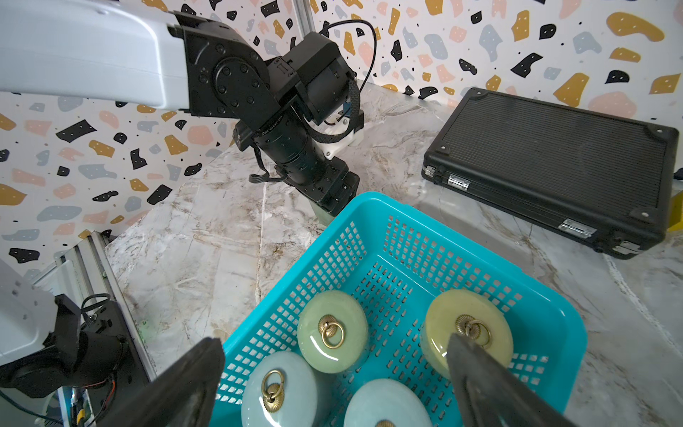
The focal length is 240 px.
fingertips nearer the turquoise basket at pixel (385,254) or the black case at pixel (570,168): The turquoise basket
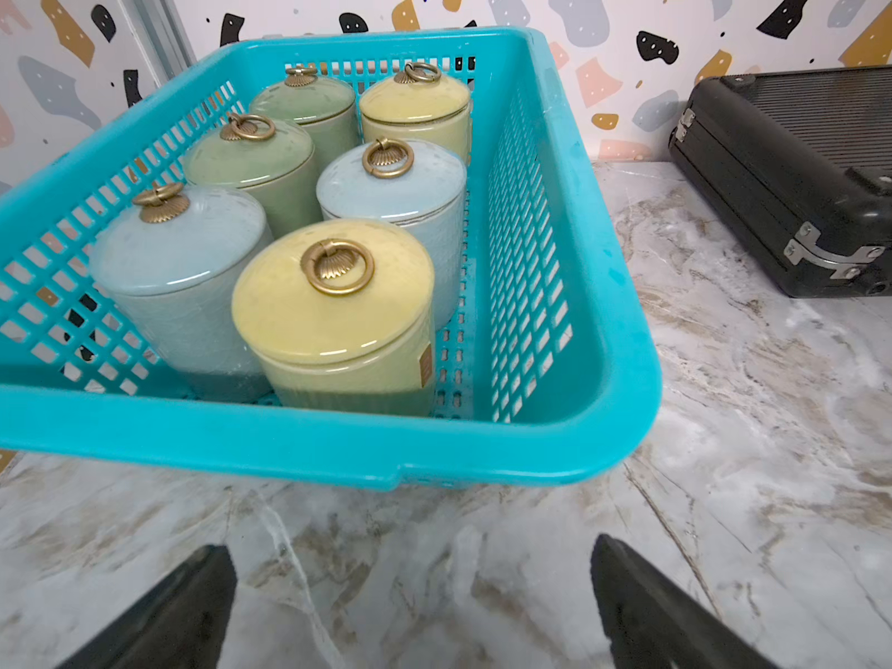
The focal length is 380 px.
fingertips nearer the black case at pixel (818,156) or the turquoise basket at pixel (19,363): The turquoise basket
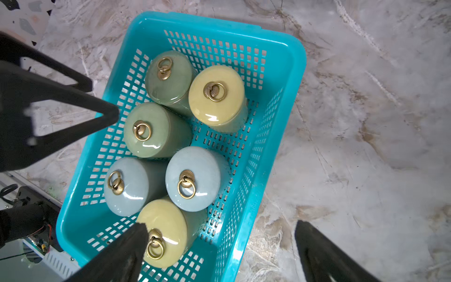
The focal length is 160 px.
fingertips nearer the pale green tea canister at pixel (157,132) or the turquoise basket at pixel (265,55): The pale green tea canister
